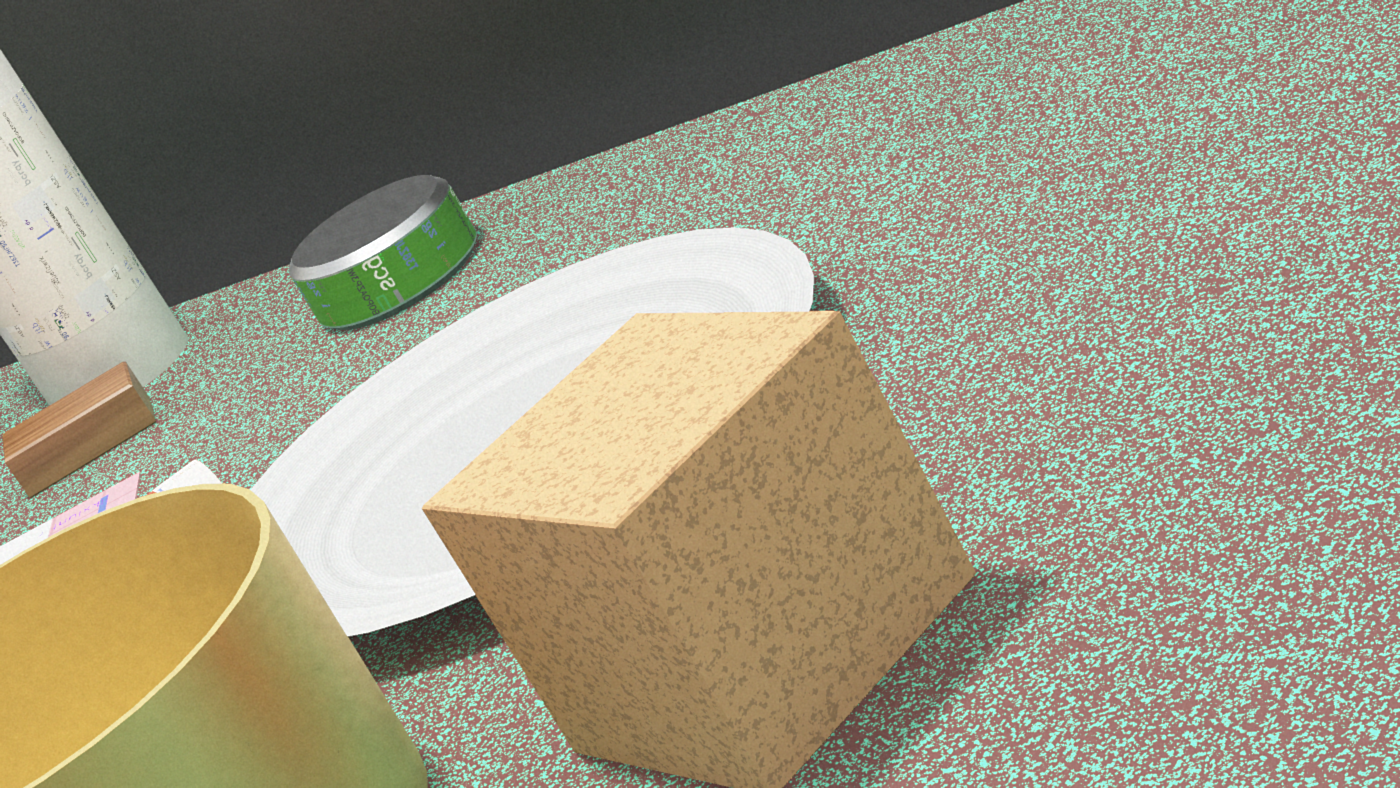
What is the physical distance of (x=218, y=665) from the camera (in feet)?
2.106

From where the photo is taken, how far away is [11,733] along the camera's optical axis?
2.545 ft

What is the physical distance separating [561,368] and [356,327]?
0.199m

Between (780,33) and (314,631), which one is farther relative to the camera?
(780,33)

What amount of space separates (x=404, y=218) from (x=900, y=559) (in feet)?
1.625

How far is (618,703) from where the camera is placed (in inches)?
25.91

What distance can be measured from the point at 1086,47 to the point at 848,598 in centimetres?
40.3

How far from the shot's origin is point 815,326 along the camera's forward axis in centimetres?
64.0

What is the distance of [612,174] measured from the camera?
3.703 feet

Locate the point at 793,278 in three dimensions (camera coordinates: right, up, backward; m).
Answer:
(0.034, 0.041, -0.873)

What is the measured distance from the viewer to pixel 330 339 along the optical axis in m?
1.120

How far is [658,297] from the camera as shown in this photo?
3.088 ft

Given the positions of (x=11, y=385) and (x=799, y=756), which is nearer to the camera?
(x=799, y=756)

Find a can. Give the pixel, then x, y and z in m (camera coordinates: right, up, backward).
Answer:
[383, 252], at (-0.142, 0.064, -1.090)

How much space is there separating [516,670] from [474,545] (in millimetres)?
113

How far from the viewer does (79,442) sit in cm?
112.8

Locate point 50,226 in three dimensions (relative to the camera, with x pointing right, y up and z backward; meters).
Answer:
(-0.310, 0.080, -1.160)
